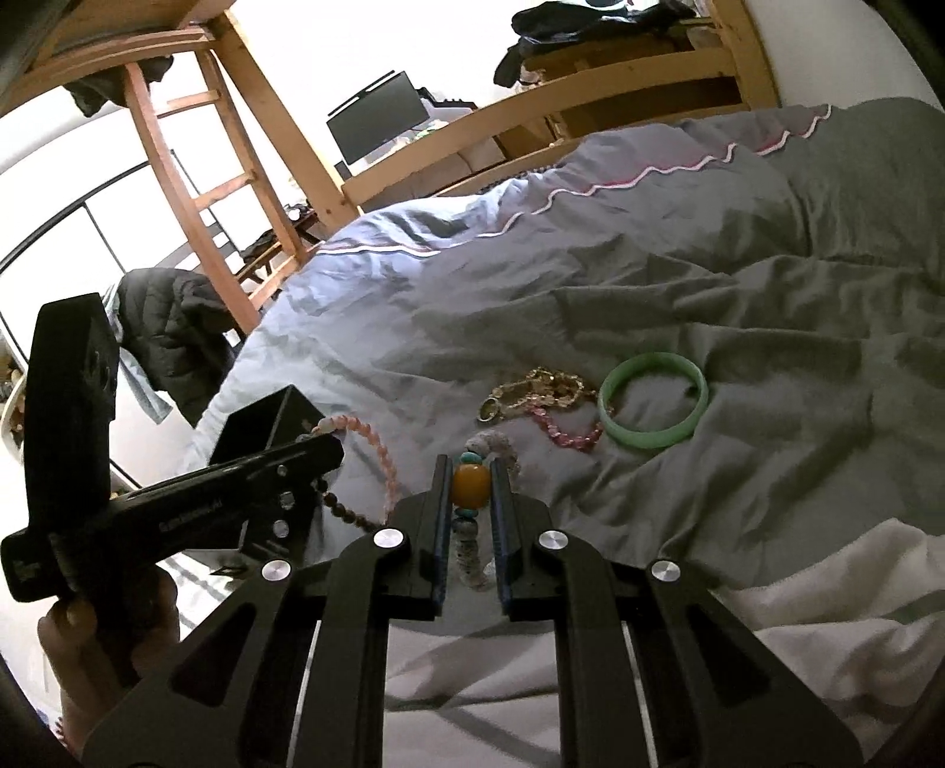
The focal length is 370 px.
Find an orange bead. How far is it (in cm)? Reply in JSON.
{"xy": [471, 478], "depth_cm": 10.9}
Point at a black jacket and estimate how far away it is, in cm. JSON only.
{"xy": [175, 321], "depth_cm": 103.4}
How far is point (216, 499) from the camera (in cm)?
9.3
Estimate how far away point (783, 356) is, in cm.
16.4
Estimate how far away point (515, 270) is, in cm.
36.9
